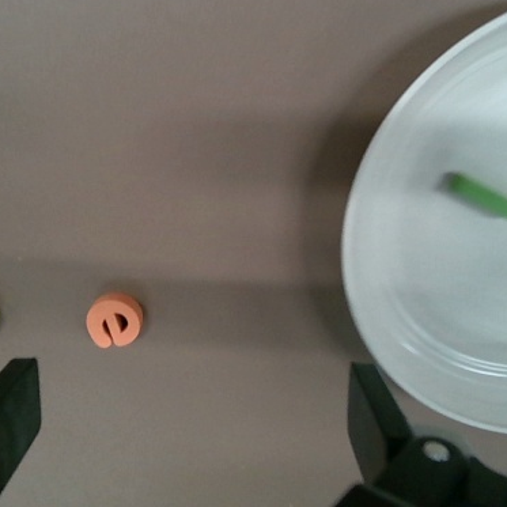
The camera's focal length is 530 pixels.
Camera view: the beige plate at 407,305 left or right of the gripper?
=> Right, judging by the image.
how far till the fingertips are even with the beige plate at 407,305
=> I'd say 8.0 cm.
